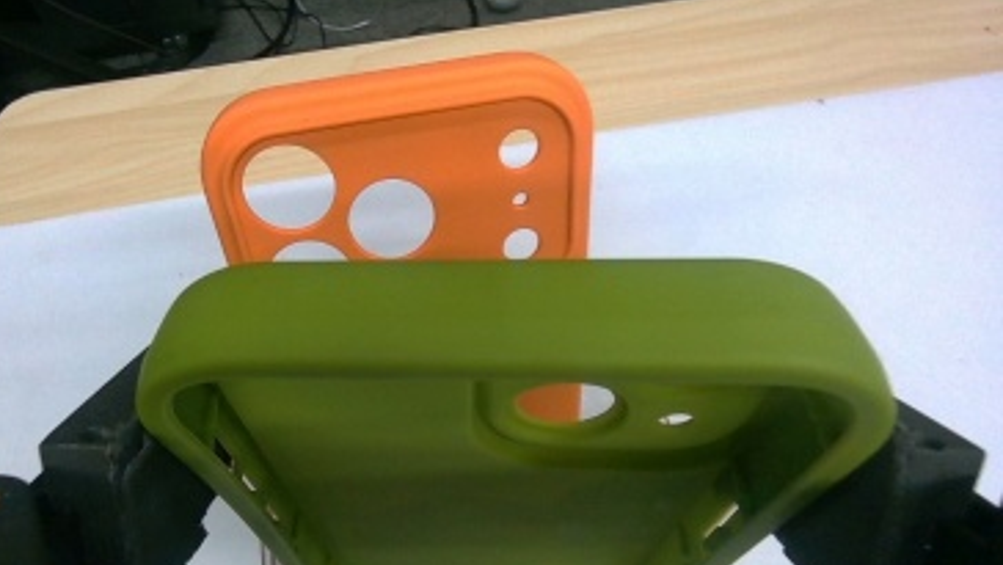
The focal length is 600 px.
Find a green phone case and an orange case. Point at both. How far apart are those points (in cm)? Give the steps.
Green phone case: pixel (519, 456), depth ≈ 8.4 cm
Orange case: pixel (406, 166), depth ≈ 11.0 cm
Gap in the image plane ≈ 5.0 cm
Depth gap = 11.0 - 8.4 = 2.6 cm
Distance = √(gap in the image plane² + depth gap²) = √(5.0² + 2.6²) = 5.6 cm
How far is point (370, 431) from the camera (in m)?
0.081
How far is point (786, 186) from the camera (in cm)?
25.4
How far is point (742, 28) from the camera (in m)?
0.320
